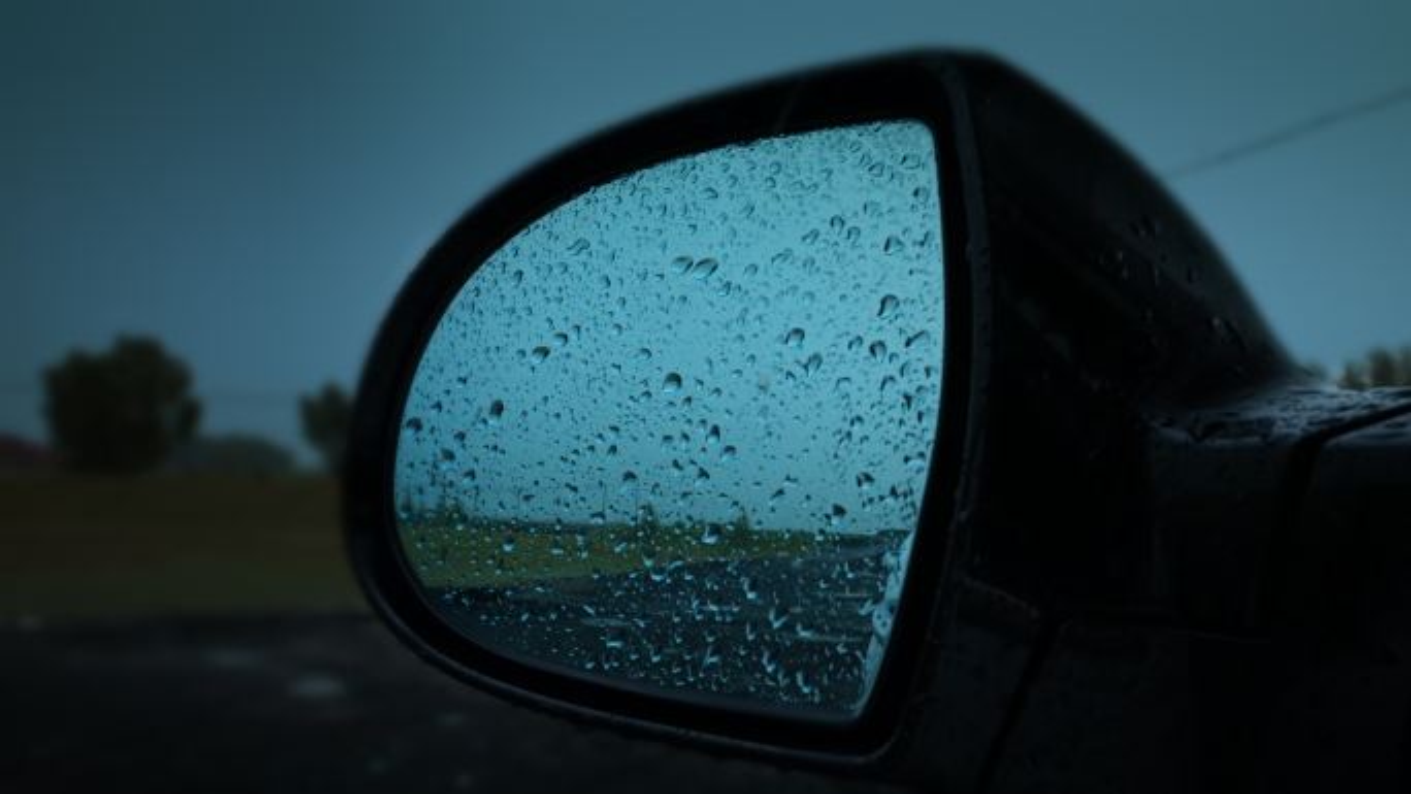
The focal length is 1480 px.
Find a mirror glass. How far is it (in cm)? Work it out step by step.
Location: (692, 423)
Edge pixels: (514, 654), (919, 122)
Span in the image = √((919 - 514)² + (654 - 122)²) = 669 px
Physical span ≈ 18.5 cm
Distance = focal length × physical span / span in the image = 1480 × 18.5 / 669 = 40.9 cm
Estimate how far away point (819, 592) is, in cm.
37.1
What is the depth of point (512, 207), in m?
0.51
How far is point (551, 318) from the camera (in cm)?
46.6
